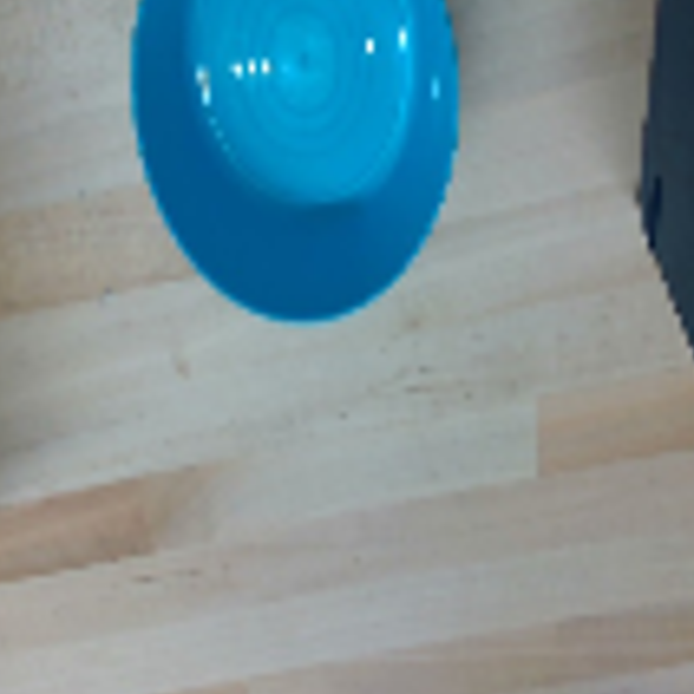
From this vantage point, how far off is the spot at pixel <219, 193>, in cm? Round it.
34 centimetres
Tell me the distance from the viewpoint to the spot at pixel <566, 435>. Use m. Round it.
0.38 metres
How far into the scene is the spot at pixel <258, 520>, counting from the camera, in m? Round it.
0.40 metres
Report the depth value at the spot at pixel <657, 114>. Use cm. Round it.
32 centimetres
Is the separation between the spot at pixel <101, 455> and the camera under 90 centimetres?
yes
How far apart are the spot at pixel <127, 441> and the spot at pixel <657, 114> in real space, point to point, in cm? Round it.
26 centimetres
